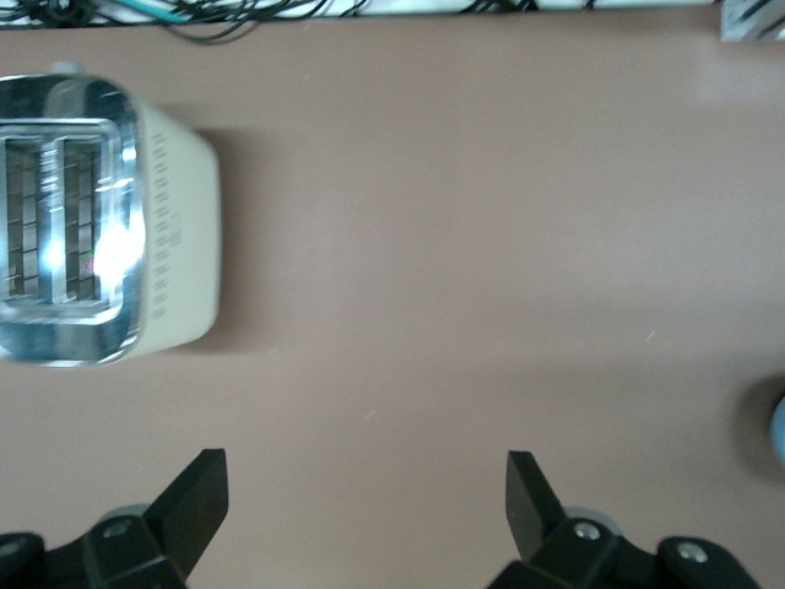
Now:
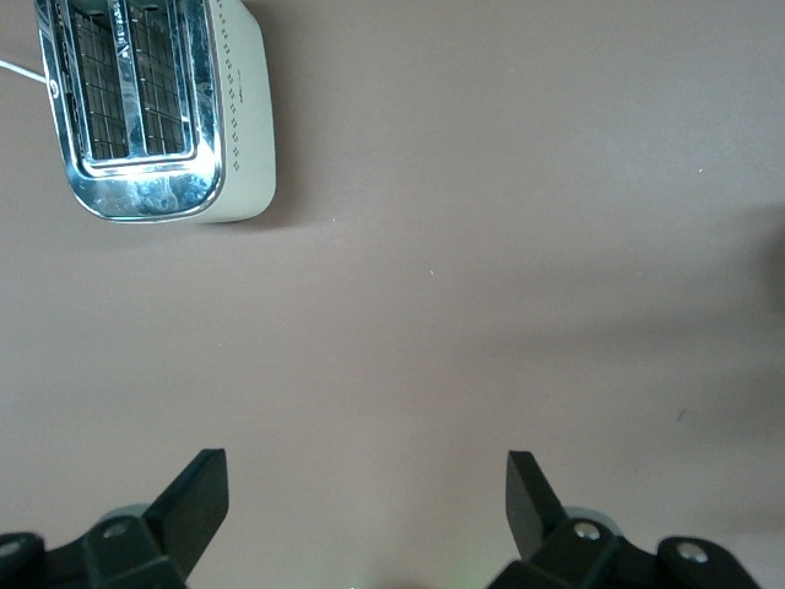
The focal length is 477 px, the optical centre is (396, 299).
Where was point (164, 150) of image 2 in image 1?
[85, 295]
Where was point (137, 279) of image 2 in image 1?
[67, 393]
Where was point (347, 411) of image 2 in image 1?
[274, 552]
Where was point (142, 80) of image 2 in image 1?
[72, 223]
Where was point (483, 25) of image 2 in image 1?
[440, 170]
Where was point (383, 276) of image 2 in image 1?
[322, 412]
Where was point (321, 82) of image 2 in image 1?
[274, 212]
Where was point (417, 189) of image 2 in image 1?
[363, 326]
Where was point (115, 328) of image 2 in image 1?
[37, 442]
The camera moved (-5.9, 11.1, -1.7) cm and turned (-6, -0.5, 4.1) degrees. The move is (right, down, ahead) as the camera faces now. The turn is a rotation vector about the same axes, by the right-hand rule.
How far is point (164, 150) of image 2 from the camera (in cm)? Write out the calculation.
Same point in image 1: (85, 295)
Lens distortion: small
With the camera's turn undone = (85, 295) rotated by (6, 0.5, -4.1) degrees = (88, 267)
Disparity in y = 267 − 150 = 117 px
Pixels from centre = 267 − 299 = -32 px
Depth = (focal length × move down − pixels from centre × move ahead) ÷ disparity = (477 × 11.1 − (-32) × (-1.7)) ÷ 117 = (5294.7 − 54.4) ÷ 117 = 5240.3 ÷ 117 = 44.8 cm
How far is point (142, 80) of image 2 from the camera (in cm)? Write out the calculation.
Same point in image 1: (72, 223)
Lens distortion: small
With the camera's turn undone = (72, 223) rotated by (6, 0.5, -4.1) degrees = (65, 195)
Disparity in y = 195 − 80 = 115 px
Pixels from centre = 195 − 299 = -104 px
Depth = (focal length × move down − pixels from centre × move ahead) ÷ disparity = (477 × 11.1 − (-104) × (-1.7)) ÷ 115 = (5294.7 − 176.8) ÷ 115 = 5117.9 ÷ 115 = 44.5 cm
